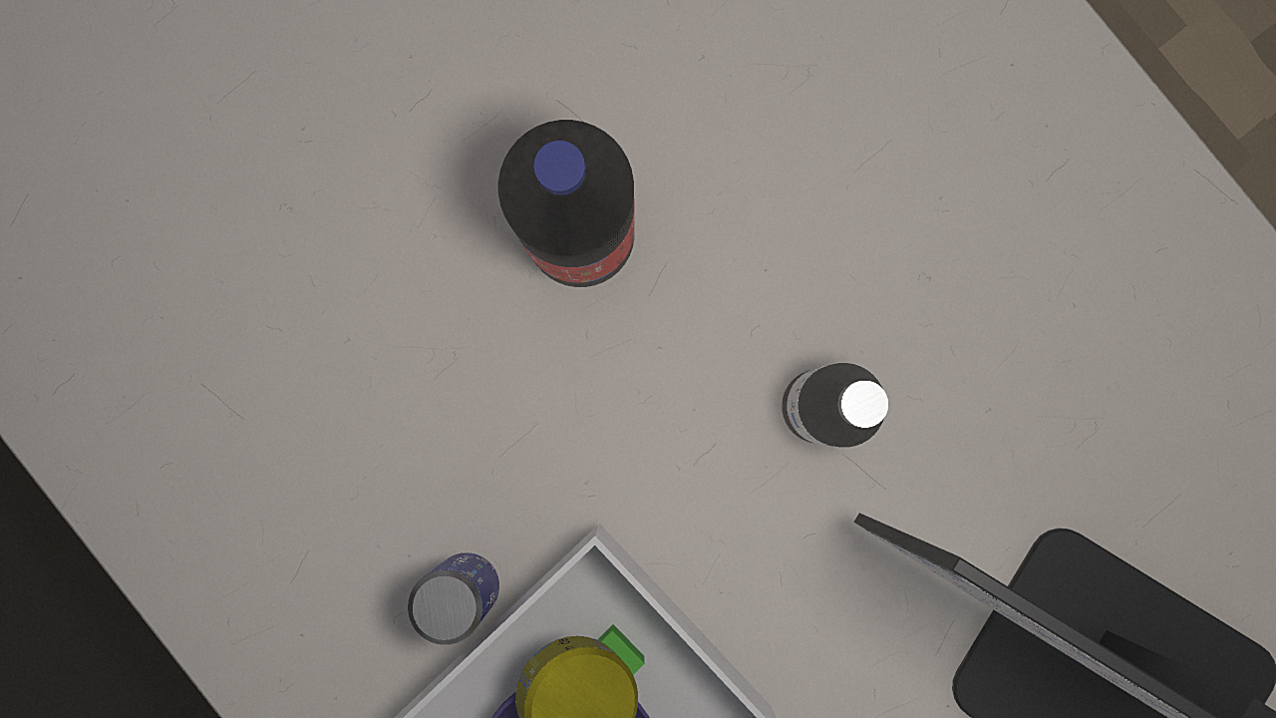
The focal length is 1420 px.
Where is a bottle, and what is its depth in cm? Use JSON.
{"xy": [570, 200], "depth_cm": 86.6}
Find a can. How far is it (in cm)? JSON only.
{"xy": [454, 598], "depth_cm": 100.4}
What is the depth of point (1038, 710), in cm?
112.4
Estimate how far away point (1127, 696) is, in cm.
112.5
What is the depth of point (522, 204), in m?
0.89
